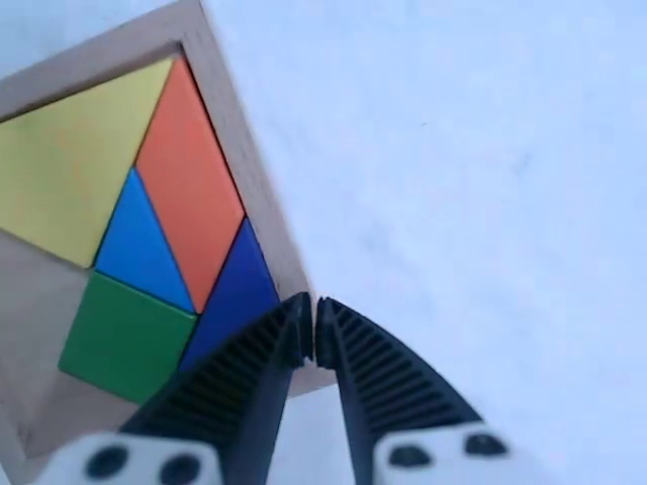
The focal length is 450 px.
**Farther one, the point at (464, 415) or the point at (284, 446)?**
The point at (284, 446).

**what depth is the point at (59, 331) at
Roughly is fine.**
149 mm.

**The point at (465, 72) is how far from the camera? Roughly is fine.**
134 mm.

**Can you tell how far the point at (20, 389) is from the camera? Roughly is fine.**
152 mm.

